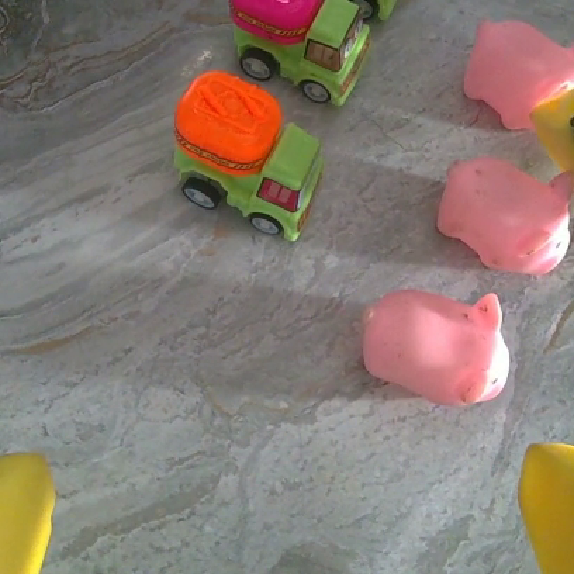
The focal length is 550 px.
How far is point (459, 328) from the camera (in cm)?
15.8
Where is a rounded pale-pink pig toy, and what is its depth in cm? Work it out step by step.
Pixel: (518, 69)
Opposite edges: (515, 128), (534, 29)
Apparent size = sqrt((534 - 515)^2 + (128 - 29)^2) = 101 px
True size: about 3.5 cm
Depth = focal length * true size / apparent size = 550 * 3.5 / 101 = 19.1 cm
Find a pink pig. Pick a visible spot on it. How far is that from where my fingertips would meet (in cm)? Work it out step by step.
Where the fingertips would meet: pixel (281, 478), depth: about 9.3 cm
Pink pig: pixel (438, 346), depth: about 15.6 cm
Forward = object depth - fingertip depth = 15.6 - 9.3 = 6.3 cm
Right of the fingertips: about 4.5 cm
Down from the fingertips: about -1.4 cm
Distance = sqrt(forward^2 + right^2 + down^2) = sqrt(6.3^2 + 4.5^2 + (-1.4)^2) = 7.9 cm
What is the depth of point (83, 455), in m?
0.158
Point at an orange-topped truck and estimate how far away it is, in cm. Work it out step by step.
Pixel: (237, 154)
Opposite edges: (226, 200), (269, 95)
Apparent size = sqrt((269 - 226)^2 + (200 - 95)^2) = 113 px
True size: about 3.5 cm
Depth = focal length * true size / apparent size = 550 * 3.5 / 113 = 17.0 cm
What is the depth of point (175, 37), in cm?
20.3
